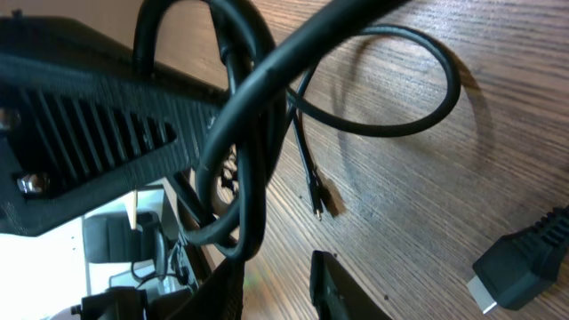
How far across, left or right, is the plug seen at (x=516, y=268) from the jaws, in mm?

To line the gripper up with the plug seen at (x=516, y=268), it needs to move 90 mm right.

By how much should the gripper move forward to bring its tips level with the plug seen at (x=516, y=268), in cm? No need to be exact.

Along the tool axis, the plug seen at (x=516, y=268) sits beyond the tool tip by 1 cm.

